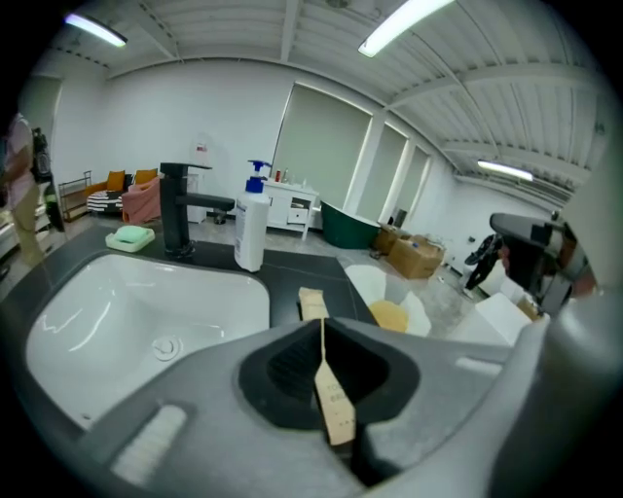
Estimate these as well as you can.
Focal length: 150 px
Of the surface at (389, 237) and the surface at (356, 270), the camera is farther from the surface at (389, 237).
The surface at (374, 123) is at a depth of 2.2 meters.
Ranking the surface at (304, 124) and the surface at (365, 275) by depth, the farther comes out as the surface at (304, 124).
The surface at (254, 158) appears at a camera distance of 2.0 meters.
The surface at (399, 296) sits 1.2 meters from the camera.
